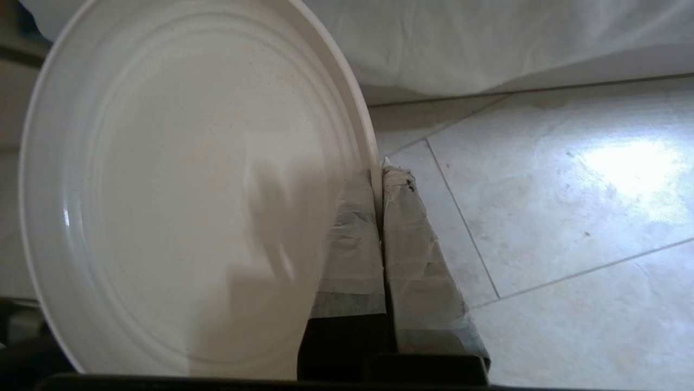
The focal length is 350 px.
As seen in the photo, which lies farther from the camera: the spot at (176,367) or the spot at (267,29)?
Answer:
spot at (176,367)
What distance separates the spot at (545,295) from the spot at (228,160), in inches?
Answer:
24.2
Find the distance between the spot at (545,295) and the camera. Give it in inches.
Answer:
23.7
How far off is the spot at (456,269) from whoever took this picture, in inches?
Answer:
25.9
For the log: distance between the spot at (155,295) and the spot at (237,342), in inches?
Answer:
2.1
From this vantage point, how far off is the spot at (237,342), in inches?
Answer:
6.9
